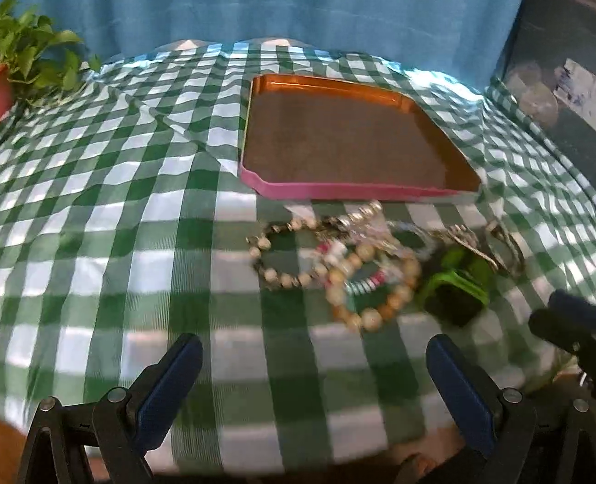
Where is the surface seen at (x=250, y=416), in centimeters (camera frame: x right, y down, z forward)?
(-2.7, 9.2, 12.8)

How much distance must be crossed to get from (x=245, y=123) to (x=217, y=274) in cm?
16.6

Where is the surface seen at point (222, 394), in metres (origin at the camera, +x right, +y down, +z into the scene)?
(-0.042, 0.082, 0.133)

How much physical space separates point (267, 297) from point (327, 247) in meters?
0.056

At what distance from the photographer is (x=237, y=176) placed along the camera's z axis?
0.233 meters

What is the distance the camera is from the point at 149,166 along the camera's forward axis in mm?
235

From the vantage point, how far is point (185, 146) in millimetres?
254

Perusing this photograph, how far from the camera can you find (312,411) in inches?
5.24

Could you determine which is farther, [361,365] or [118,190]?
[118,190]

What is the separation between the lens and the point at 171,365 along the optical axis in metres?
0.085

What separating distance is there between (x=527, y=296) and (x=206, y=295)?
269 millimetres

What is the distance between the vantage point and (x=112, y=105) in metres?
0.317

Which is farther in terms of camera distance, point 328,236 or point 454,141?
point 454,141

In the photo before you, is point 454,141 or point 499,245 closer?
point 499,245

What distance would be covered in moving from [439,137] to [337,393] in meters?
0.334

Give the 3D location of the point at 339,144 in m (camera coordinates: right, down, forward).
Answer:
(0.044, -0.106, 0.290)

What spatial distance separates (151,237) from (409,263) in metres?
0.190

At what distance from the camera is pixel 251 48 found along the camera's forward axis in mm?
504

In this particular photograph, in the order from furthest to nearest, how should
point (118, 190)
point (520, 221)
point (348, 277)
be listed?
point (520, 221), point (118, 190), point (348, 277)

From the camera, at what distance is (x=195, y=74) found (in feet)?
1.246

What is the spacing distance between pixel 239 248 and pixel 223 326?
57mm

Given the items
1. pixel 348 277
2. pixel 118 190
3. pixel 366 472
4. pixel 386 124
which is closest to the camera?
pixel 366 472

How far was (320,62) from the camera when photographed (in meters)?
0.468
